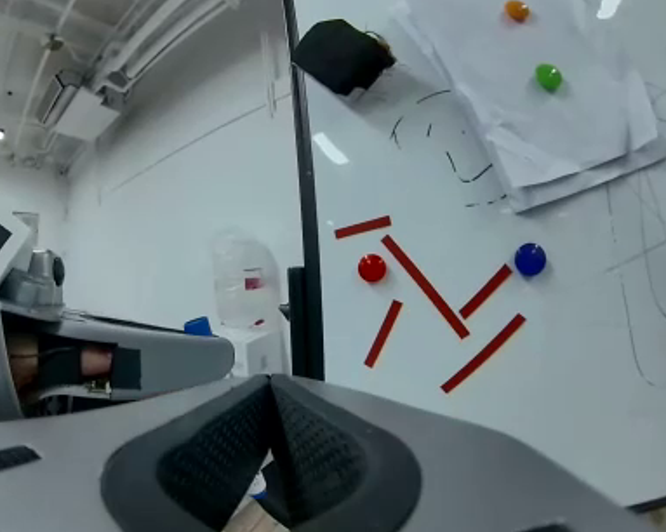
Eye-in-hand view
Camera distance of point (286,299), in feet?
4.5 feet
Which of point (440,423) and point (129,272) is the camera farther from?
point (129,272)
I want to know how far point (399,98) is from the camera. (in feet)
0.9 feet
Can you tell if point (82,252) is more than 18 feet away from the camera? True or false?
false
